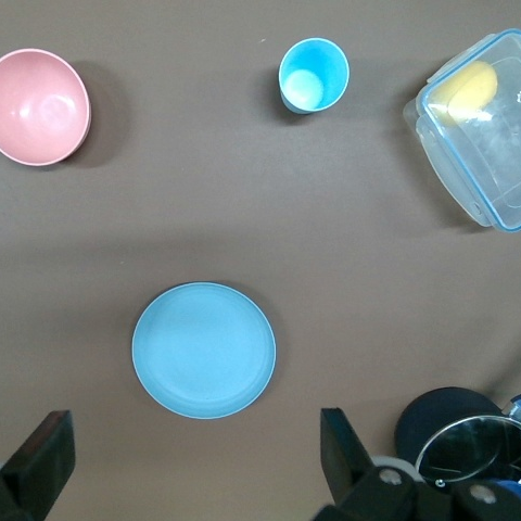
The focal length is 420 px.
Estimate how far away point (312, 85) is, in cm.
53.0
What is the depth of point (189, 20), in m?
0.530
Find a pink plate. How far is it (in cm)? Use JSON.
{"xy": [34, 107], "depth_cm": 54.4}
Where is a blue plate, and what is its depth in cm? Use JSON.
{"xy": [203, 342], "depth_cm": 59.9}
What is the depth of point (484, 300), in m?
0.575
